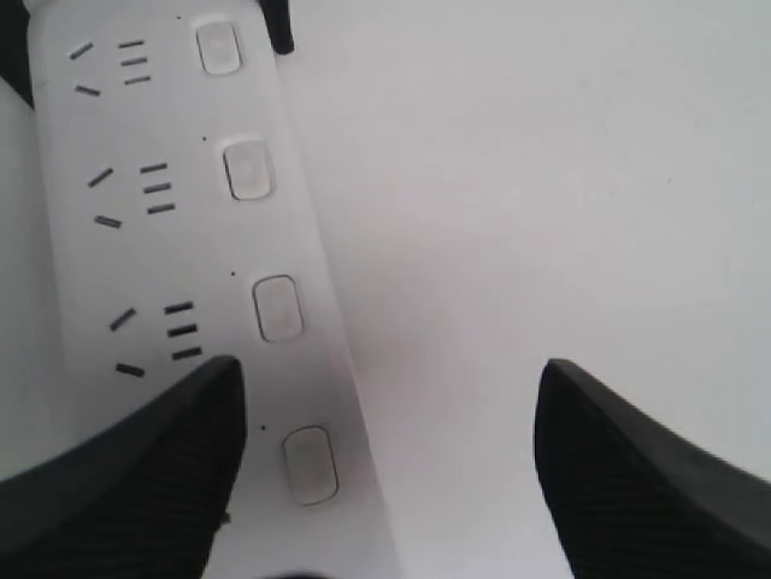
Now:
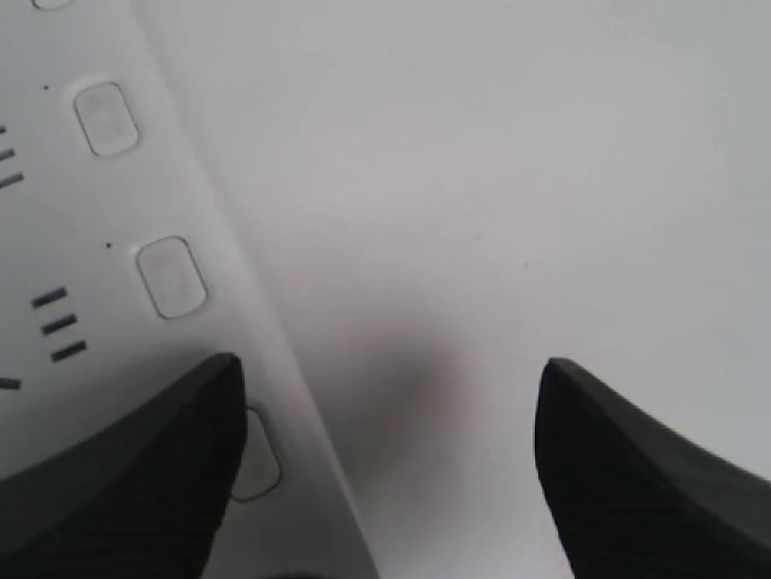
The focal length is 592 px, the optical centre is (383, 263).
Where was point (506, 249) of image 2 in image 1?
hidden
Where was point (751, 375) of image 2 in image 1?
out of view
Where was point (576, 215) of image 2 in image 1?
hidden
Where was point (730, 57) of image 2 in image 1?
out of view
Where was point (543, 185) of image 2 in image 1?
hidden
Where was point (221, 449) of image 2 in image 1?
on the gripper
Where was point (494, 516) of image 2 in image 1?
out of view
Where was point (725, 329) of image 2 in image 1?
out of view
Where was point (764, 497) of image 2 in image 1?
on the gripper
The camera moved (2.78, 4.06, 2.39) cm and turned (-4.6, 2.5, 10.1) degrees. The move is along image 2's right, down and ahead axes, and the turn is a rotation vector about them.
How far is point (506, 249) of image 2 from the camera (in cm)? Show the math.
Match in image 1: hidden, so can't triangulate
Depth ≈ 16.5 cm
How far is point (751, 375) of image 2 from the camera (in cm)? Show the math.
Match in image 1: out of view, so can't triangulate
Depth ≈ 16.6 cm
